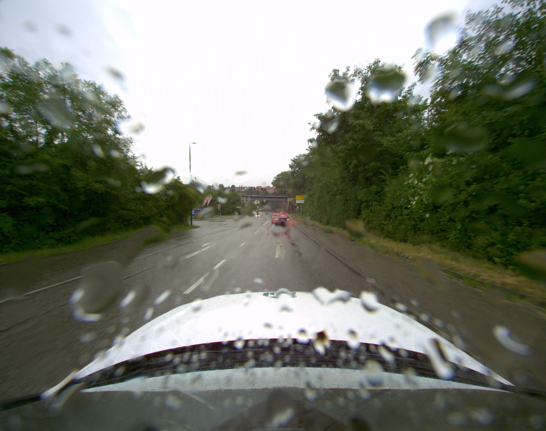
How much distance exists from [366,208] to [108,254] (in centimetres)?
1304

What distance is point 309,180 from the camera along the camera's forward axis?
4348 cm

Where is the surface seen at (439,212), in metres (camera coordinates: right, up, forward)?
(5.38, 0.05, 6.77)

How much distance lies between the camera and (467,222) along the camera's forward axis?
5667 mm

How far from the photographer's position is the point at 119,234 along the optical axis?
536 inches

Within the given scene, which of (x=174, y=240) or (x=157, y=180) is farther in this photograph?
(x=157, y=180)

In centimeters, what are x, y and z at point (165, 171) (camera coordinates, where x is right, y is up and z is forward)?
(-1174, 441, 2147)

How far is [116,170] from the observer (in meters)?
13.3

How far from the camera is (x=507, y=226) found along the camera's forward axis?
16.0ft

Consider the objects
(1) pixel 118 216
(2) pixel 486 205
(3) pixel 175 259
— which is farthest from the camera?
(1) pixel 118 216

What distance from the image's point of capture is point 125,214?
44.6 feet

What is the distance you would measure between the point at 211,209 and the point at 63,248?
7052 centimetres

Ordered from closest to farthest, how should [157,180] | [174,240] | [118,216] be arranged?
[174,240] < [118,216] < [157,180]

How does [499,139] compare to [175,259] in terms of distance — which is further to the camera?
[175,259]

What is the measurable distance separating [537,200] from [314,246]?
21.7 ft

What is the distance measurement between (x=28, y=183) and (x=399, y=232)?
52.0 ft

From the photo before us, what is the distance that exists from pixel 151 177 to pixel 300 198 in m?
27.0

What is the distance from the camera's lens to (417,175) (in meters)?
7.96

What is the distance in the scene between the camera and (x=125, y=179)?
14.5m

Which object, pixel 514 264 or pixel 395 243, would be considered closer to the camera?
pixel 514 264

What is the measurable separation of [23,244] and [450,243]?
54.7 ft

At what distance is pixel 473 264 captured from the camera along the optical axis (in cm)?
516

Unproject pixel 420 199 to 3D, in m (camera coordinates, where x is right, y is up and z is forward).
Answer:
(5.16, 0.54, 7.36)
